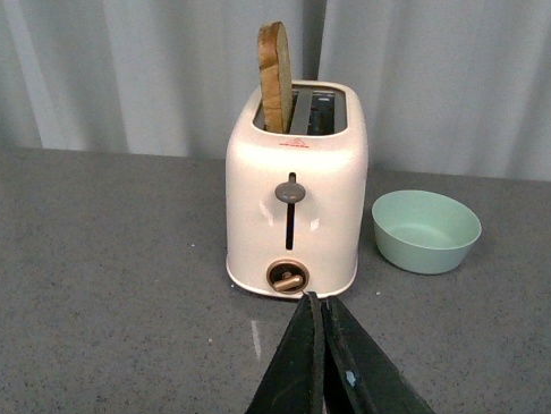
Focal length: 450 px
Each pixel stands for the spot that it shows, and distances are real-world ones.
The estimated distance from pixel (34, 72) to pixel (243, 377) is 547 mm.
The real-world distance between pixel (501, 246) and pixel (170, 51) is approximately 505 mm.
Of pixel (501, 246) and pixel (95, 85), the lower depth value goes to pixel (501, 246).
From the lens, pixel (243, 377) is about 367 mm away.
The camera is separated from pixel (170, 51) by 638 mm.
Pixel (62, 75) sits 677 mm from the camera.
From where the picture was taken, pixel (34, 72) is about 655 mm away.
